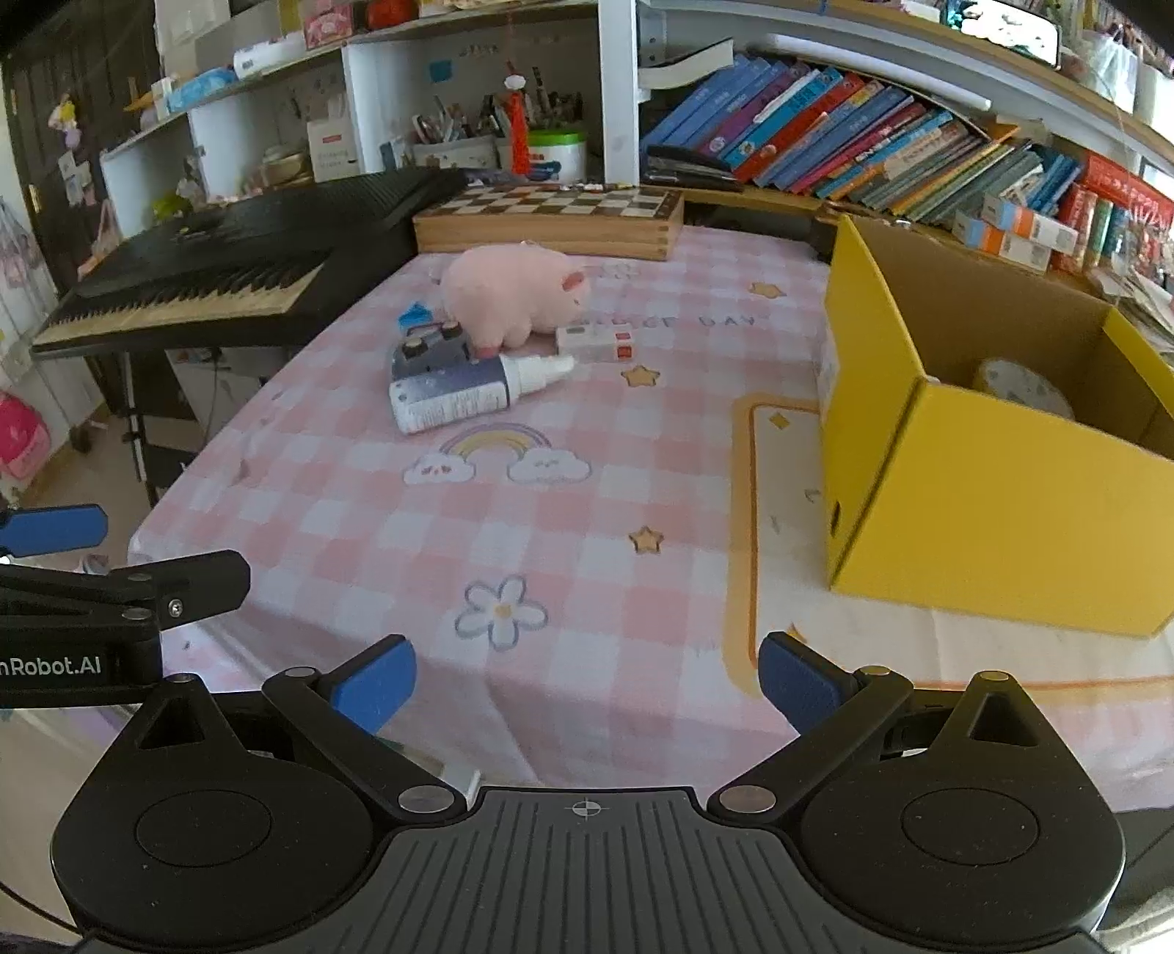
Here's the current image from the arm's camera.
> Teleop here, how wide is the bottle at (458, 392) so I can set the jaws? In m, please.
0.03
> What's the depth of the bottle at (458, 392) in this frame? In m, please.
0.31
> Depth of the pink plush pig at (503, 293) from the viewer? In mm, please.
350
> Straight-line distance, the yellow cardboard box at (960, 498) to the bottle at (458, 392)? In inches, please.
10
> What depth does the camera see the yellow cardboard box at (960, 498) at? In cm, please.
18
